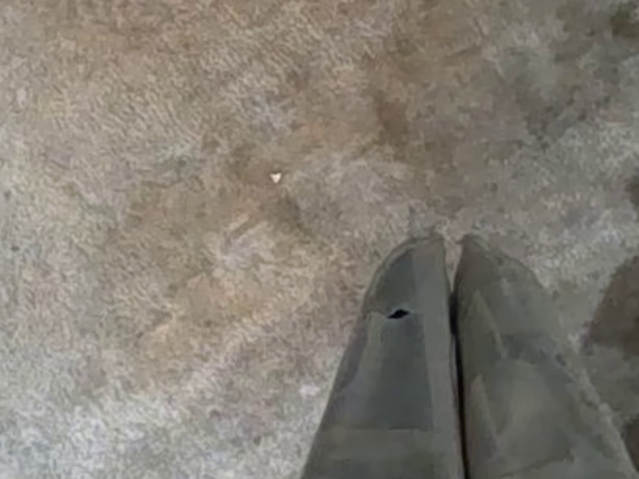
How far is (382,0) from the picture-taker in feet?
1.50

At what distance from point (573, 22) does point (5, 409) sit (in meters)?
0.33

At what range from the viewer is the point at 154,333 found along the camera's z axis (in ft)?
1.62

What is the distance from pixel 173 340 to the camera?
495 mm

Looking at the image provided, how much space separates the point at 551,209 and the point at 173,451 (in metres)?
0.22

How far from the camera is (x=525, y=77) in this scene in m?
0.46

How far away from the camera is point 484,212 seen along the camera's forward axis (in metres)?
0.47

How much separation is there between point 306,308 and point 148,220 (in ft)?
0.28

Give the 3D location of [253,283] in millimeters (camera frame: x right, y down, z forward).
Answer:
(-32, 22, 487)

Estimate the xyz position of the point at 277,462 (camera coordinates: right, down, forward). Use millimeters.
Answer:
(-22, 113, 506)

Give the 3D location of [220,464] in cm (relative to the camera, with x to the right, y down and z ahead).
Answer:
(-5.0, 11.4, 50.8)

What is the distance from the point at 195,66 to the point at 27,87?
3.04 inches

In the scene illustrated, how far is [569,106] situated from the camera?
1.517 feet

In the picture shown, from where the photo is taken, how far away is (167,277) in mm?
488

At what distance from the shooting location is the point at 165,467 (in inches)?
20.04

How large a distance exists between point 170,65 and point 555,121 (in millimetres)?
175

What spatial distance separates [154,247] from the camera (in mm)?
485

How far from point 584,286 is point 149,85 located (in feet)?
0.73
